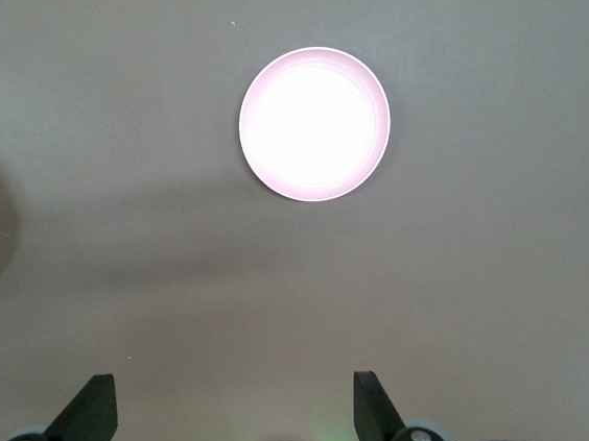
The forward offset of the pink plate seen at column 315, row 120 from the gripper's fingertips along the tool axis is 15.5 inches.
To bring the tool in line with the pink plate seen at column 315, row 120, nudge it right.
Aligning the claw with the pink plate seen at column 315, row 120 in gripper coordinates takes 3.4 inches to the right and 6.5 inches up.
